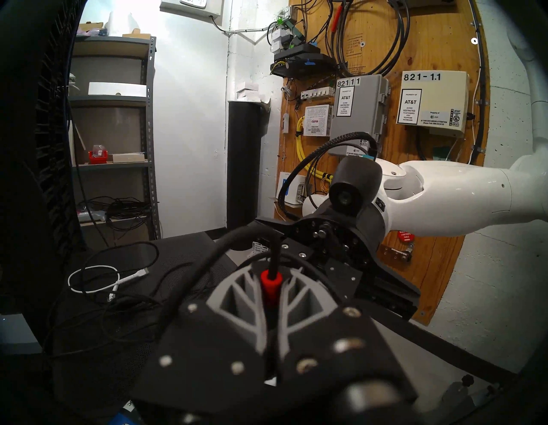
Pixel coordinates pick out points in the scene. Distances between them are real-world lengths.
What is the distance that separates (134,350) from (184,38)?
6.239 feet

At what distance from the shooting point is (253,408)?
42mm

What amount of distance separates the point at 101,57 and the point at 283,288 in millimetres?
1800

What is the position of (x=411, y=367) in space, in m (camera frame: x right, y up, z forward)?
(0.648, -0.736, 0.808)

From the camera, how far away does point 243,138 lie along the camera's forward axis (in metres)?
1.588

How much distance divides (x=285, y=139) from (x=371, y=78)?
0.726 metres

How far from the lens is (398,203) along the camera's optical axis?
0.739 feet

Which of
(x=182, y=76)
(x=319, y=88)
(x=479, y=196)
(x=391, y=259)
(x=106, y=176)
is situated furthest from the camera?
(x=182, y=76)

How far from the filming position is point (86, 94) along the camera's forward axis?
1.055 metres

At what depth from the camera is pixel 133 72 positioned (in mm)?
1210

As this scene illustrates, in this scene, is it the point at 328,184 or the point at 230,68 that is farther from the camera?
the point at 230,68

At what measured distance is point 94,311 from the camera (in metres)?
0.263

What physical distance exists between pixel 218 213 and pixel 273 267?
1.892m

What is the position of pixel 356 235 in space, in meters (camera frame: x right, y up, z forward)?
(0.060, -0.017, 0.148)

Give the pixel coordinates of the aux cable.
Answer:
(270, 286)

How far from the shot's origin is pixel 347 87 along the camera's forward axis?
89.9 centimetres

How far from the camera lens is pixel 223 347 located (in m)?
0.060

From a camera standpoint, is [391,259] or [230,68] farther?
[230,68]
